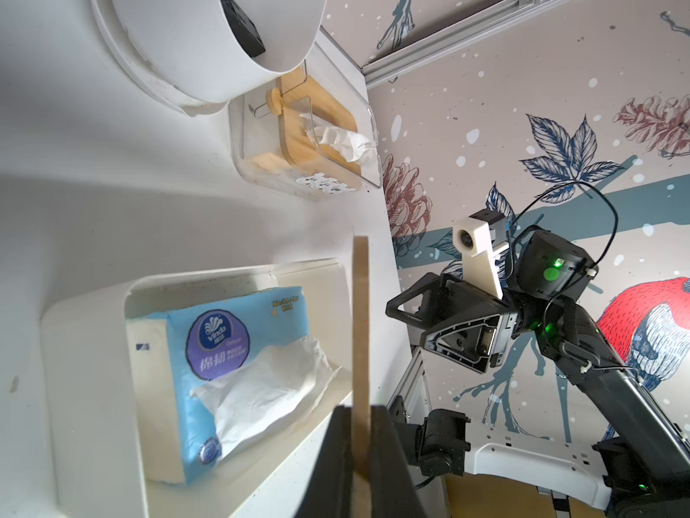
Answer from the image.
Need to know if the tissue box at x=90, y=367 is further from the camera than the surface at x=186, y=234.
No
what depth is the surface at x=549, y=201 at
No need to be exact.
Around 65 cm
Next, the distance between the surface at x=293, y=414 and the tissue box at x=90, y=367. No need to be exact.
Around 14 cm
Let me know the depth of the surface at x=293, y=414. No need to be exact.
Around 24 cm
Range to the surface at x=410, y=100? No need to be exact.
Around 77 cm
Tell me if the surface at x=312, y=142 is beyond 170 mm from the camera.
Yes
